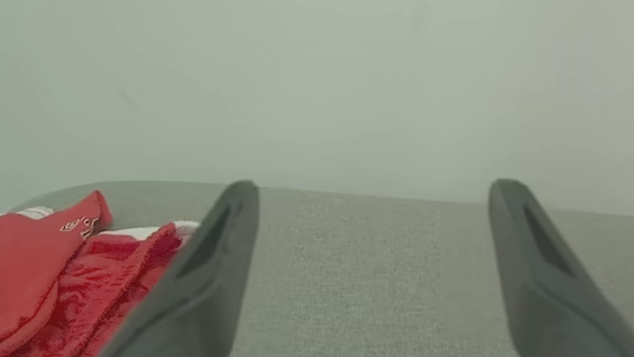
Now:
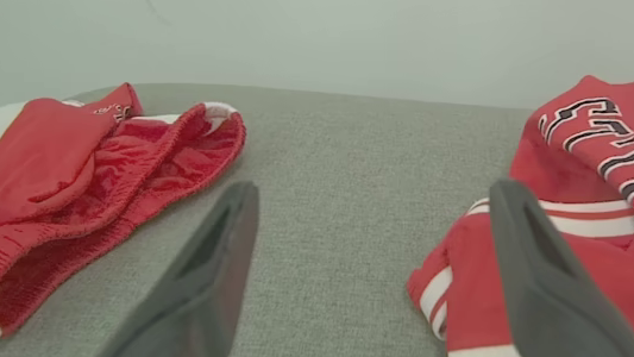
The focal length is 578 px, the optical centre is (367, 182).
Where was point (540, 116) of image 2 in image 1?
hidden
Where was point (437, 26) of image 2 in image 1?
[408, 122]
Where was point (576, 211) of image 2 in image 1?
hidden
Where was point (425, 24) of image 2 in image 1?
[396, 119]
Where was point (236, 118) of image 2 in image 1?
hidden
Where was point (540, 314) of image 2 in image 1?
on the gripper
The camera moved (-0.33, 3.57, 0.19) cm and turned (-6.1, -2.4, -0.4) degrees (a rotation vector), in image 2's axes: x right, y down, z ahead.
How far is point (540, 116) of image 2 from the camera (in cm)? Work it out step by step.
Match in image 1: hidden, so can't triangulate
Depth ≈ 34.5 cm
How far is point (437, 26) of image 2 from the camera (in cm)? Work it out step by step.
Match in image 1: (408, 122)
Lens distortion: small
Corrected for the turn = (408, 122) rotated by (6.1, 2.4, 0.4) degrees = (434, 59)
Disparity in y = 59 − 26 = 33 px
Pixels from centre = 59 − 182 = -123 px
Depth = (focal length × move down − pixels from centre × move ahead) ÷ disparity = (578 × 3.57 − (-123) × 0.19) ÷ 33 = (2063.46 − (-23.37)) ÷ 33 = 2086.83 ÷ 33 = 63.2 cm
